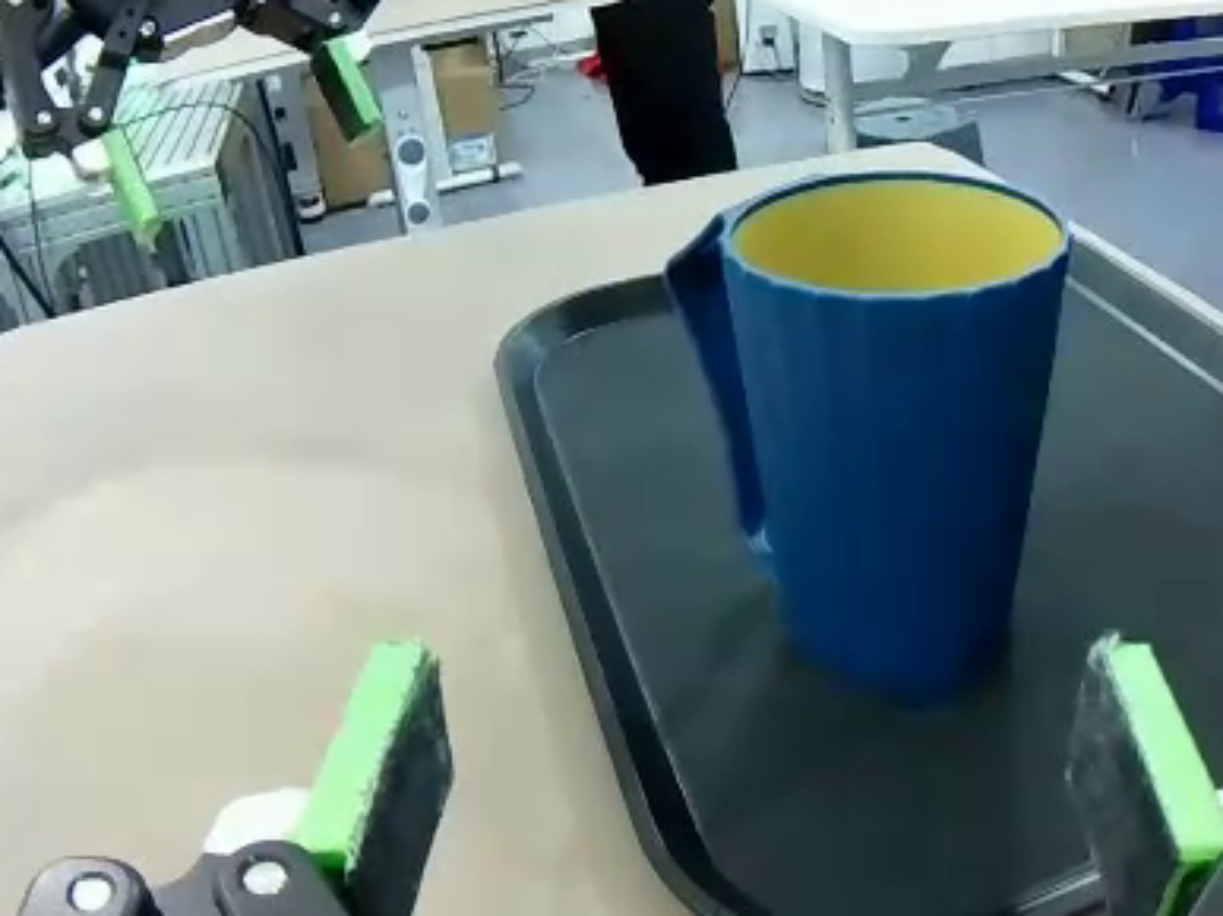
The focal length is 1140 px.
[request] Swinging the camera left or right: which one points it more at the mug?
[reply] right
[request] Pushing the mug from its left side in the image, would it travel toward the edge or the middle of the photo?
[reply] the edge
